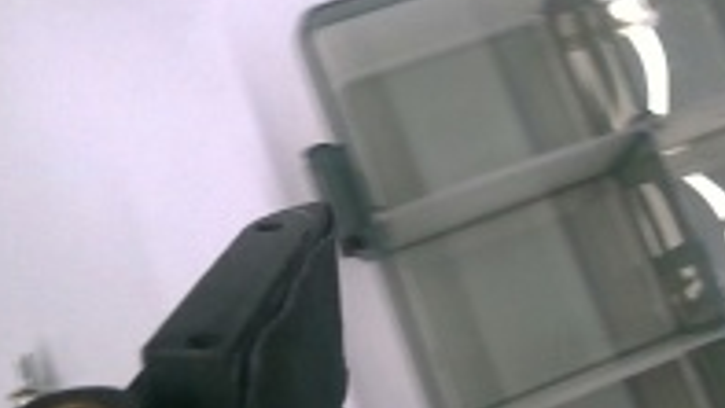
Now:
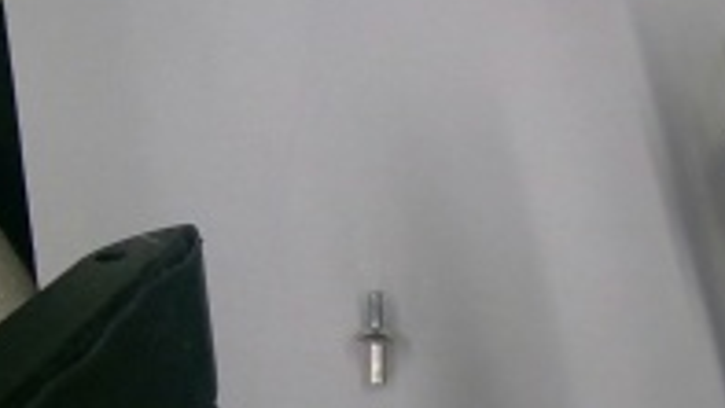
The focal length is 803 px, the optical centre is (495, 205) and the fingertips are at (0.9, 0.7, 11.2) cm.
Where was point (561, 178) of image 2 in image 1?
[186, 225]
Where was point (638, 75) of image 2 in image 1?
[246, 120]
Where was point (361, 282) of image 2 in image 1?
[14, 347]
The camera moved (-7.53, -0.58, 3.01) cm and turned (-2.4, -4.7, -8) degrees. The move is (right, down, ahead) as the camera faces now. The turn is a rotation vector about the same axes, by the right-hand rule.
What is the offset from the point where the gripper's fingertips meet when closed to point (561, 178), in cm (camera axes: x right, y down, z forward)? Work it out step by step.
Match in image 1: (186, 225)
Lens distortion: small
With the camera's turn undone = (186, 225) rotated by (2.4, 4.7, 8) degrees = (262, 154)
Parallax in x = 262 - 561 = -299 px
Pixels from centre = 262 - 495 = -233 px
Depth = (focal length · move right - pixels from centre · move ahead) / parallax = (803 · (-7.53) - (-233) · 3.01) / (-299) = (-6046.59 - (-701.33)) / (-299) = -5345.26 / (-299) = 17.9 cm
Right of the camera = (x - centre x) · depth / focal length = (561 - 495) · 17.9 / 803 = 1.5 cm
Down from the camera = (y - centre y) · depth / focal length = (178 - 205) · 17.9 / 803 = -0.6 cm
Offset = (right, down, depth) - fingertips = (1.5, -0.6, 17.9) - (0.9, 0.7, 11.2) = (0.6, -1.3, 6.7) cm
Is that point where the fingertips would close? no
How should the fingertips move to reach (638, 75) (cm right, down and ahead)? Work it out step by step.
Match in image 1: (246, 120)
Lens distortion: small
With the camera's turn undone = (246, 120) rotated by (2.4, 4.7, 8) degrees = (331, 59)
Parallax in x = 331 - 638 = -307 px
Pixels from centre = 331 - 495 = -164 px
Depth = (focal length · move right - pixels from centre · move ahead) / parallax = (803 · (-7.53) - (-164) · 3.01) / (-307) = (-6046.59 - (-493.64)) / (-307) = -5552.95 / (-307) = 18.1 cm
Right of the camera = (x - centre x) · depth / focal length = (638 - 495) · 18.1 / 803 = 3.2 cm
Down from the camera = (y - centre y) · depth / focal length = (75 - 205) · 18.1 / 803 = -2.9 cm
Offset = (right, down, depth) - fingertips = (3.2, -2.9, 18.1) - (0.9, 0.7, 11.2) = (2.3, -3.6, 6.9) cm
Is that point where the fingertips would close? no
